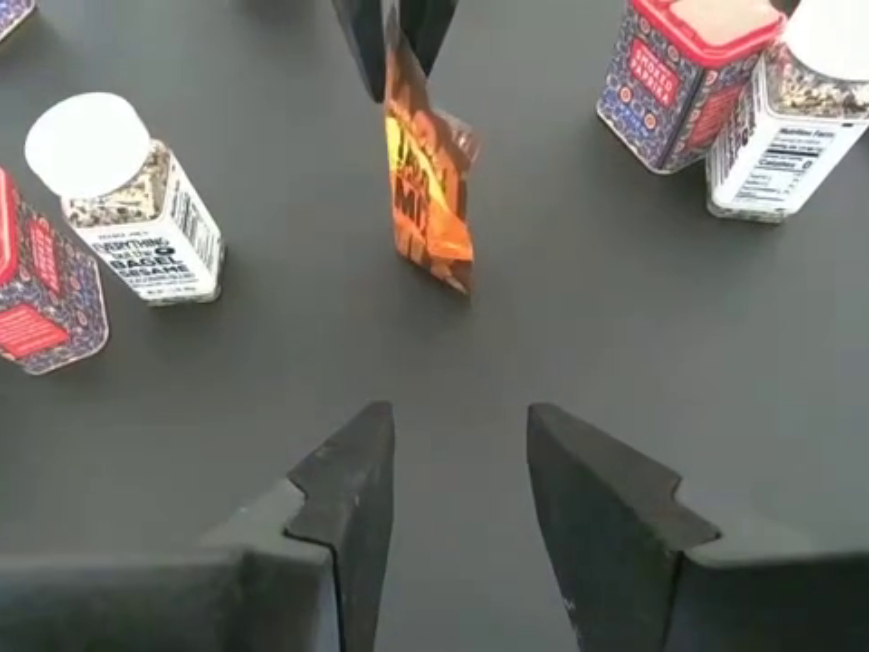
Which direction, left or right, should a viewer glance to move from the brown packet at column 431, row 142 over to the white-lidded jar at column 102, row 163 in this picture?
left

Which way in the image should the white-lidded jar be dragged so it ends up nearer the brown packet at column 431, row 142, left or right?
right

